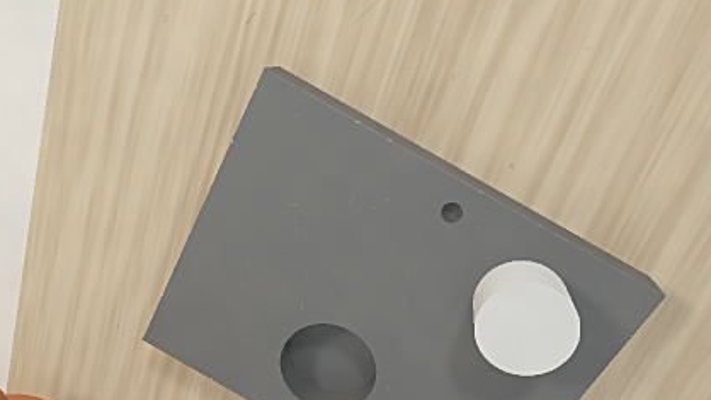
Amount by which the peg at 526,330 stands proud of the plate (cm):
2.0
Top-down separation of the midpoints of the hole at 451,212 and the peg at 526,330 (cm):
3.9
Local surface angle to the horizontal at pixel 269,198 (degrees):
0
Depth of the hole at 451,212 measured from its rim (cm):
0.4
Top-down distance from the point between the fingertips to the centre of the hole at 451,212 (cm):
3.3
